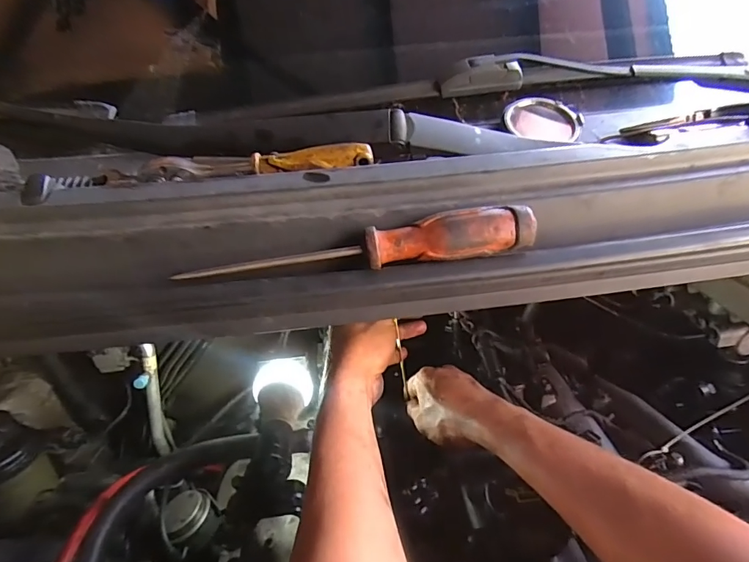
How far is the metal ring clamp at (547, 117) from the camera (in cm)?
40.8
